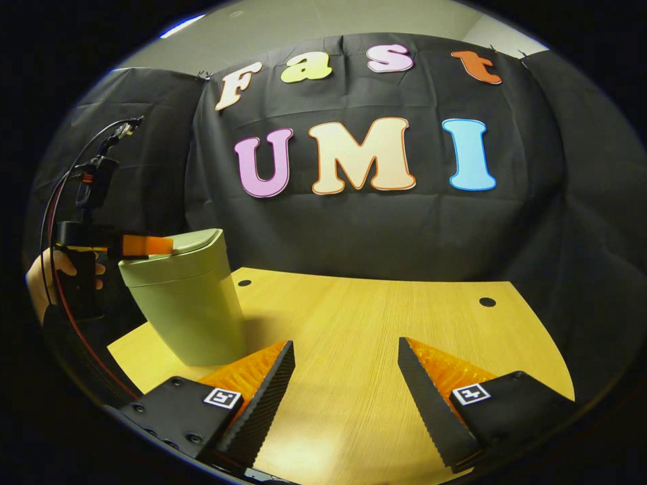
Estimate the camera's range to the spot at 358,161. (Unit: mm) 697 millimetres.
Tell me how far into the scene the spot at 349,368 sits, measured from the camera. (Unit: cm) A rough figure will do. 34 centimetres.
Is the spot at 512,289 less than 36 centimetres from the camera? No.
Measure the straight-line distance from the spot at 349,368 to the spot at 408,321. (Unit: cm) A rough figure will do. 21 centimetres.
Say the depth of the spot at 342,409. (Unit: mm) 245 millimetres.
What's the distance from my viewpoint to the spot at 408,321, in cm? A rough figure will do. 47 centimetres.
